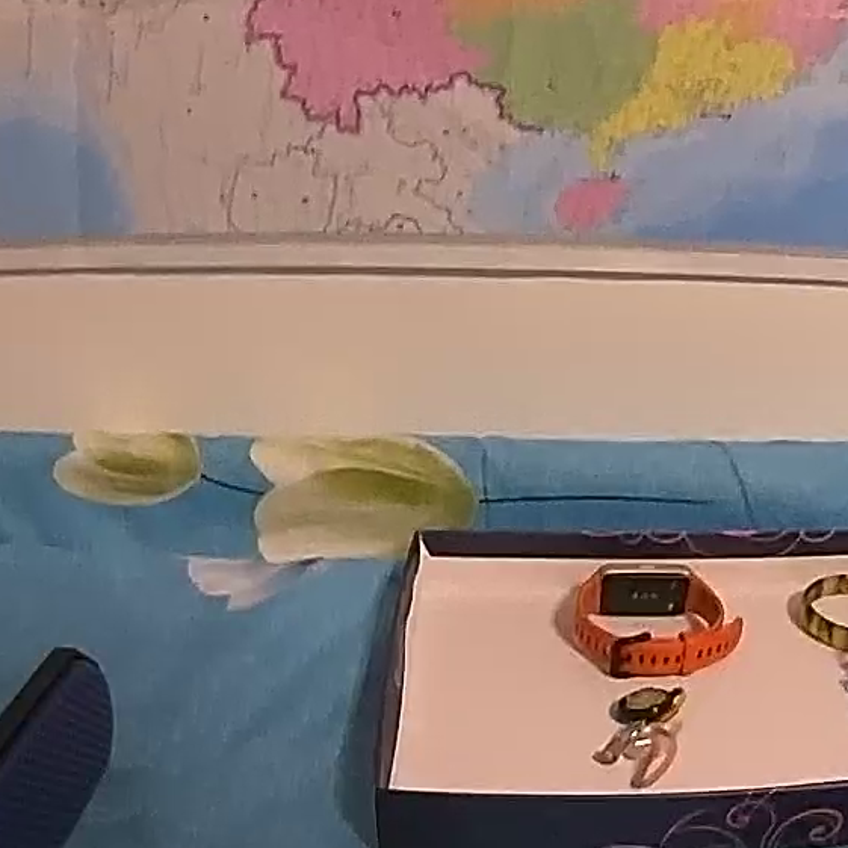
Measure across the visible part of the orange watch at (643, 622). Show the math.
Physical size ~ 7.3 cm
Opposite edges: (570, 622), (741, 622)
Size in pixels = 741 - 570 = 171 px
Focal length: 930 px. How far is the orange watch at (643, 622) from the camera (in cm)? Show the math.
Distance from the camera = focal length * physical size / size in pixels = 930 * 7.3 / 171 = 39.7 cm
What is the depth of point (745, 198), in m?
0.49
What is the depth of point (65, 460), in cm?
50.5
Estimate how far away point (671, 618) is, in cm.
41.1
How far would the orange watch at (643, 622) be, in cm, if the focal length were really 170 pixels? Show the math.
Distance from the camera = focal length * physical size / size in pixels = 170 * 7.3 / 171 = 7.3 cm
